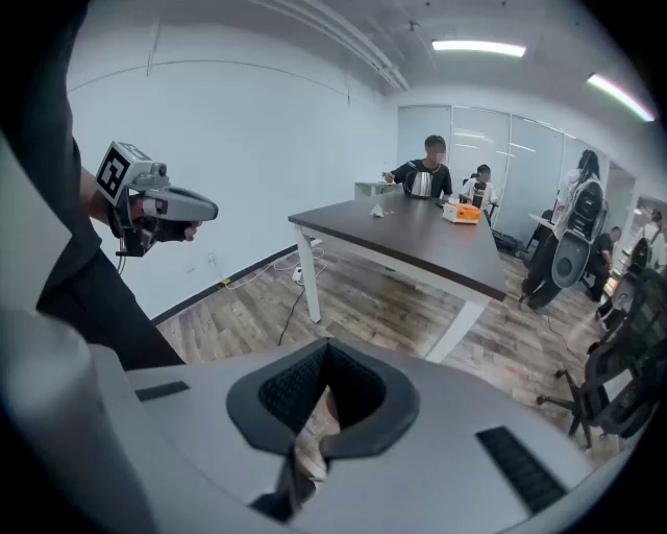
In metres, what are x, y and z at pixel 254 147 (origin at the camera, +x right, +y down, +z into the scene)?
(-0.746, -1.127, 1.257)

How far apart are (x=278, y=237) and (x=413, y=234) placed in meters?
1.665

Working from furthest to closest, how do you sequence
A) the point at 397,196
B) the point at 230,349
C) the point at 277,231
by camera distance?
1. the point at 277,231
2. the point at 397,196
3. the point at 230,349

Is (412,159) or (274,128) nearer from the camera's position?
(274,128)

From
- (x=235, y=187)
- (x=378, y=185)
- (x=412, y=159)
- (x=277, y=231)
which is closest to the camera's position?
(x=235, y=187)

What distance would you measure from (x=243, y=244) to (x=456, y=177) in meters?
3.729

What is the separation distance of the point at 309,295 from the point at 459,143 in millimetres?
3624

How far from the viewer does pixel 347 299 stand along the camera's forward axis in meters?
1.301

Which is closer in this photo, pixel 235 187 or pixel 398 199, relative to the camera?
pixel 398 199

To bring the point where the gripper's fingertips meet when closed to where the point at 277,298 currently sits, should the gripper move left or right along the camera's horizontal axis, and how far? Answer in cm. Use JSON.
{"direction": "left", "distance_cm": 46.3}

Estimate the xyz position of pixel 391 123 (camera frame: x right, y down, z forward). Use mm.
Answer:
(1276, -2947, 2582)

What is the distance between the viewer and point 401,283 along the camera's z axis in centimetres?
144.4

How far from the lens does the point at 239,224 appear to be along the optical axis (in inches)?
57.22

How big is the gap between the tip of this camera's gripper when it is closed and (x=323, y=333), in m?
1.022

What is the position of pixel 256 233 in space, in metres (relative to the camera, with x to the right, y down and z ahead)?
(-0.817, -0.326, 1.634)

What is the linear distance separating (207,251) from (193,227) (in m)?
1.480

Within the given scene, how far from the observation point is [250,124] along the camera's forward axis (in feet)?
3.672

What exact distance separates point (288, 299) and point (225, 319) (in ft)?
1.825

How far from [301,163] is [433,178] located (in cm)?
144.7

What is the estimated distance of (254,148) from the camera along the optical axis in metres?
1.263

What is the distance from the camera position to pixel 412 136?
8.198ft

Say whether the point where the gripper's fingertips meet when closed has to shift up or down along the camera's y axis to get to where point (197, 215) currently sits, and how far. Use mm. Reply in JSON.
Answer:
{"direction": "up", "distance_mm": 114}

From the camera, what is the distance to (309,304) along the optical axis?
103.7 cm

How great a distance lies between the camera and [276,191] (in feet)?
5.337

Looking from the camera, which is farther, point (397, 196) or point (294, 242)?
point (294, 242)

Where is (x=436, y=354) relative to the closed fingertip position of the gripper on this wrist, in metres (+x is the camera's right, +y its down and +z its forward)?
(0.360, 0.254, 0.323)

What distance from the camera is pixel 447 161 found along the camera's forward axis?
230.8 cm
